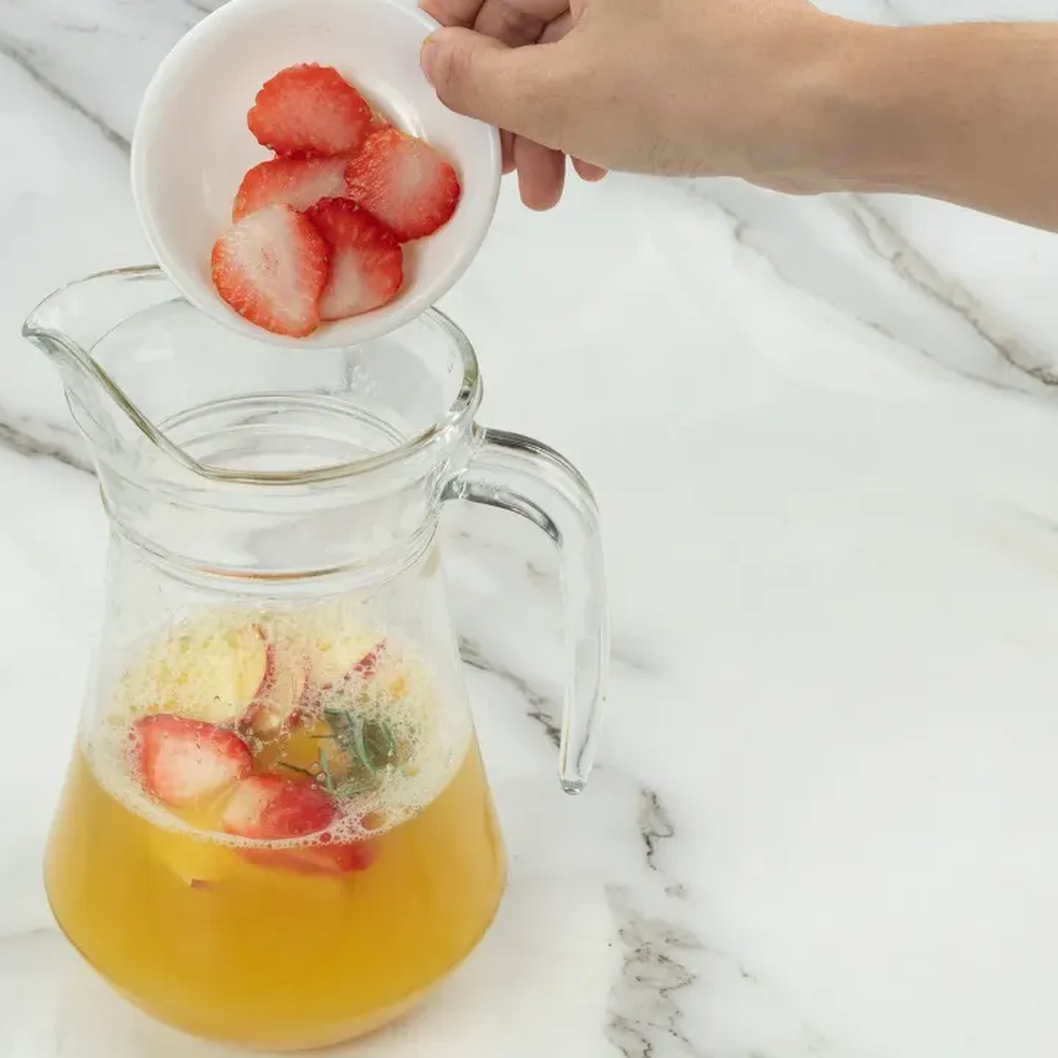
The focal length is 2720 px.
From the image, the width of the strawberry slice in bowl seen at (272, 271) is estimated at 2.9 cm.
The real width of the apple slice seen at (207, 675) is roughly 2.5 cm.
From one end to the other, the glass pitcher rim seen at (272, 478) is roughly 10.9 cm.
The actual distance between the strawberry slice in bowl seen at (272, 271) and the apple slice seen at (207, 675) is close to 10.4 cm.
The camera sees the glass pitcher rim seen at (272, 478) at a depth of 63.8 cm.
